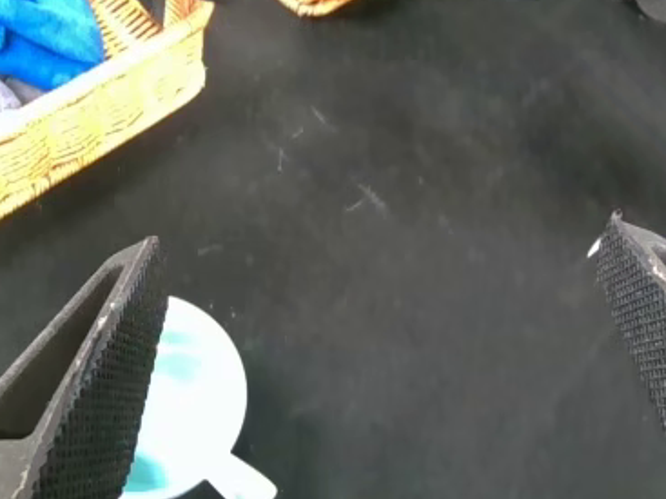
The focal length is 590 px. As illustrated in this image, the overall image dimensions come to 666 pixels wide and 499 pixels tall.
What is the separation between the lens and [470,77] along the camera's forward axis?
463mm

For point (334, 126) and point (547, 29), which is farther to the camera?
point (547, 29)

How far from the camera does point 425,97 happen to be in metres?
0.44

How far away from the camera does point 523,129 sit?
1.486 feet

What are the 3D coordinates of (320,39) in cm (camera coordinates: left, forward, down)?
(0.9, 44.4, -15.7)

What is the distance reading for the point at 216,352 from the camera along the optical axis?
228mm

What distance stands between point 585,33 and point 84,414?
0.55 metres

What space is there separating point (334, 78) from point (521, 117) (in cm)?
15.0

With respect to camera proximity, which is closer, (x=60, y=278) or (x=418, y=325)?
(x=60, y=278)

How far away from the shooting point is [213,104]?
1.296ft

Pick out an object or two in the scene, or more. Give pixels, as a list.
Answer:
- cup (187, 396)

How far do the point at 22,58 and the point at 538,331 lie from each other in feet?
1.12

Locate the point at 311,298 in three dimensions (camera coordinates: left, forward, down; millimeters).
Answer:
(13, 350, 29)

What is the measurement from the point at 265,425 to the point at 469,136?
25.6 centimetres

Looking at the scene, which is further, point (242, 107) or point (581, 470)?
point (242, 107)

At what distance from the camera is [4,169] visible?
300 mm

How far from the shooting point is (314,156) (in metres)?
0.40

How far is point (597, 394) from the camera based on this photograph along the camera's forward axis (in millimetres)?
368
